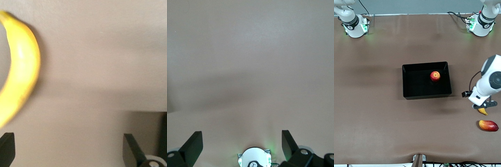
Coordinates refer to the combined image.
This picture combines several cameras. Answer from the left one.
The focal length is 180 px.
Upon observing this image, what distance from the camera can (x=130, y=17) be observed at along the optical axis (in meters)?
0.255

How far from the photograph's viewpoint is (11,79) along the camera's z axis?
25.5 cm

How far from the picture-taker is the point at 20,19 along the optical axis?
0.264 m

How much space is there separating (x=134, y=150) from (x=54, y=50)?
0.636ft

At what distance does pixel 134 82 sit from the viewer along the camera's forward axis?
284mm

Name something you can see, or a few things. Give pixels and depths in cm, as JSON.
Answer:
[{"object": "banana", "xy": [14, 74], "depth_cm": 25.2}]

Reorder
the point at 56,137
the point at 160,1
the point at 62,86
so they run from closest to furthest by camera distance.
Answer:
the point at 160,1 → the point at 62,86 → the point at 56,137

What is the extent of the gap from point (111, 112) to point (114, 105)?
0.044 feet

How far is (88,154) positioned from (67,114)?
0.283 ft

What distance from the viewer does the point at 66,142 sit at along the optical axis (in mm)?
324

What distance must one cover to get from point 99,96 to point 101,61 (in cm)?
5.7

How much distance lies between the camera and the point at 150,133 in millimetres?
310

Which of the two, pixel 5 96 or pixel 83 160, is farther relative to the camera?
pixel 83 160

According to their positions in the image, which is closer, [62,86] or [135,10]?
[135,10]

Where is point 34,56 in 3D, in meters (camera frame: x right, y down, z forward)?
(-0.067, -0.037, 0.248)

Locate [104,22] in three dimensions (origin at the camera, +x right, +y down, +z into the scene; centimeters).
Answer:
(2.9, -8.7, 25.9)

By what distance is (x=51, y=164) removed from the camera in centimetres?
34.1

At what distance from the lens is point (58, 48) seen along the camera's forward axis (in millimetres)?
274
